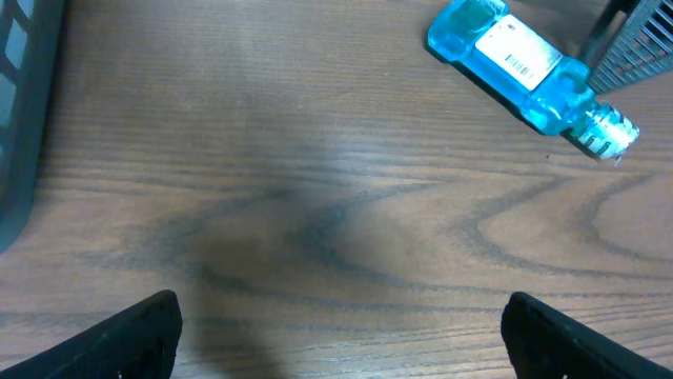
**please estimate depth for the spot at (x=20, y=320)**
17.7cm.

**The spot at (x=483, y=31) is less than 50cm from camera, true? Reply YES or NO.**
YES.

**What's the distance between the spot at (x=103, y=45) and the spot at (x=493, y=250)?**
31.4cm.

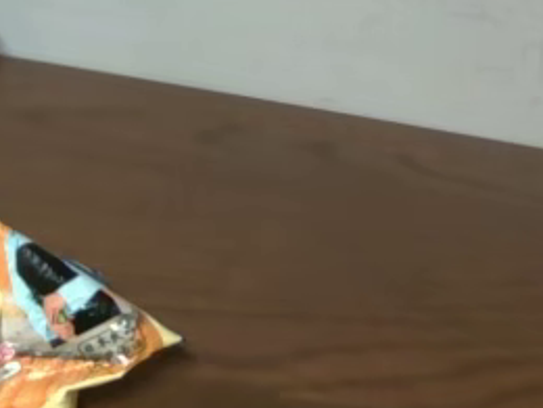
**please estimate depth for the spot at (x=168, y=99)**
53.0cm.

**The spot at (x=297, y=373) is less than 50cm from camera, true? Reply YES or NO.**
YES.

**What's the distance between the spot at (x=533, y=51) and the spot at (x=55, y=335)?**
43.6cm.

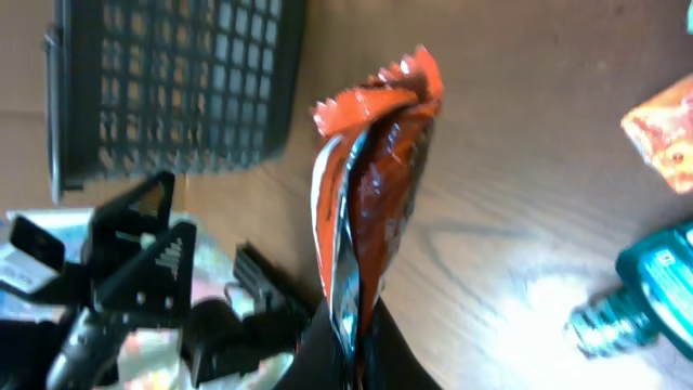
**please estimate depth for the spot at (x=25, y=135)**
67.0cm.

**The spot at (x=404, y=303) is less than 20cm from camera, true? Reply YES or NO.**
NO.

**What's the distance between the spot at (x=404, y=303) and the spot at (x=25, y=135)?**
77.4cm.

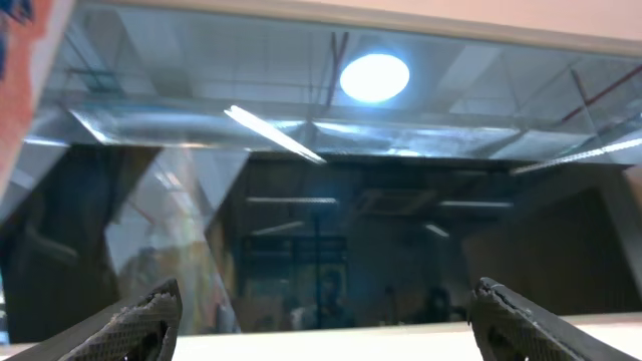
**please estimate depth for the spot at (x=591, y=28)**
104.2cm.

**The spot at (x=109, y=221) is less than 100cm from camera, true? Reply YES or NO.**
YES.

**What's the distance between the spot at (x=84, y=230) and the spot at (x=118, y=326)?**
81.7cm.

